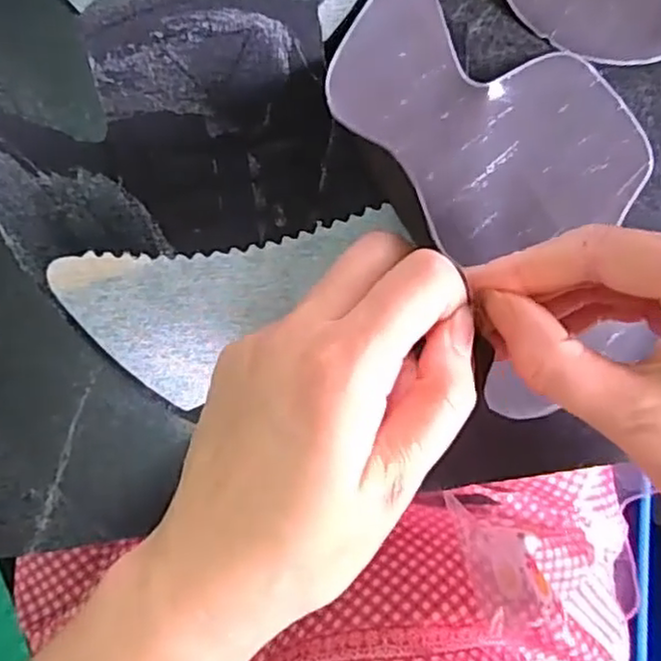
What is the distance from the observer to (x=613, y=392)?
19.6cm

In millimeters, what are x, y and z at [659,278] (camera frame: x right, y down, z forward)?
(93, -15, 190)

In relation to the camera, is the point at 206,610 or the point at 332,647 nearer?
the point at 206,610

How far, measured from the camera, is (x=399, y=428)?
0.20 meters

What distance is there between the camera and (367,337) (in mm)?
192

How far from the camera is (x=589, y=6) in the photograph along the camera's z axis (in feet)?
0.89

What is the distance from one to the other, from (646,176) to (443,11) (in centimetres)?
11.1

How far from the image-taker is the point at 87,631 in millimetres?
215

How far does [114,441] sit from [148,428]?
0.049 ft

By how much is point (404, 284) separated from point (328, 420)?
0.05 m

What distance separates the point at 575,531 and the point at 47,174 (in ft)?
1.15

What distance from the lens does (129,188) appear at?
27.0cm

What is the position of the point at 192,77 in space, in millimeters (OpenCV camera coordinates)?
(-51, -95, 253)

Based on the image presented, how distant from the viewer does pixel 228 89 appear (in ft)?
0.85

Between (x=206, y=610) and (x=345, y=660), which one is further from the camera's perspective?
(x=345, y=660)

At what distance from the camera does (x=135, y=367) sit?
0.28m

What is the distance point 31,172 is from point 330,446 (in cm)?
16.6

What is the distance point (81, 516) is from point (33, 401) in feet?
0.17

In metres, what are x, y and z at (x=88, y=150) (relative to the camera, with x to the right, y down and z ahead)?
(-0.093, -0.071, 0.266)

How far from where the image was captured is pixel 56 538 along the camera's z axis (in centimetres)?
29.1
